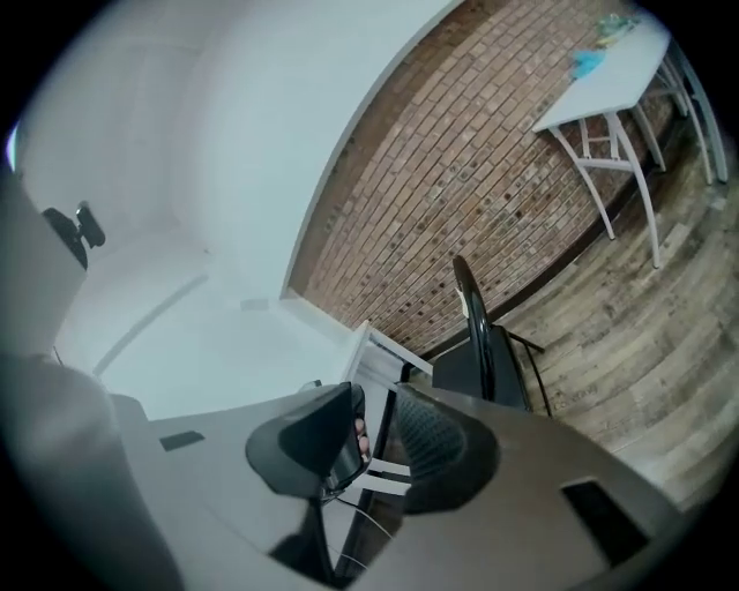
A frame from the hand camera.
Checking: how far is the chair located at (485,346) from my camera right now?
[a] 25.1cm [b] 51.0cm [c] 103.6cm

a

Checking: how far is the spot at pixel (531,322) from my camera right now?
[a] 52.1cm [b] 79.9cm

b

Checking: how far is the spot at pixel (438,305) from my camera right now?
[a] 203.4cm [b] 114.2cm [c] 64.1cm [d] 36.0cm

b

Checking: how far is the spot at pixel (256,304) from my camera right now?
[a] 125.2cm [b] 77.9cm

a

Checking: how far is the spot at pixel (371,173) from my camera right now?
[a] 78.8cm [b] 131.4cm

a

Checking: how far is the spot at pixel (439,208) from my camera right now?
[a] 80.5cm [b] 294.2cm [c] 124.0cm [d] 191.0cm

a

